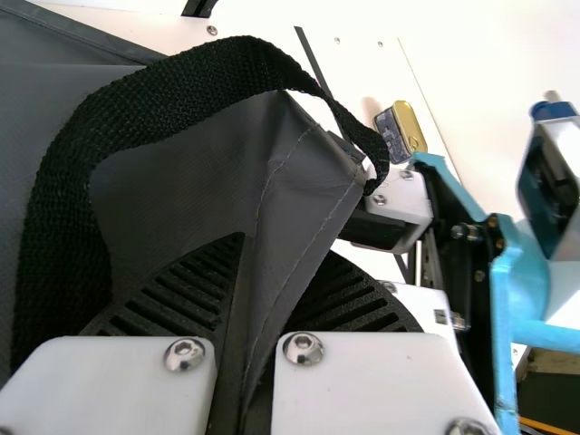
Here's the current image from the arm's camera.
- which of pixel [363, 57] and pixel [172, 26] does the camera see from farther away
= pixel [363, 57]
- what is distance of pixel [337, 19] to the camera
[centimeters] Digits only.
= 57.9
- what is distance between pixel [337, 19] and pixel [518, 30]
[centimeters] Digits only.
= 30.9
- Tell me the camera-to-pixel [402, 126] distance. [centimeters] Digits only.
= 57.0
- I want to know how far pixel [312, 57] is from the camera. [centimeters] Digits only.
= 55.1
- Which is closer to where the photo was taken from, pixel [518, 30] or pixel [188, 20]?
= pixel [188, 20]
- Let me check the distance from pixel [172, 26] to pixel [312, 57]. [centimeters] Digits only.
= 22.3
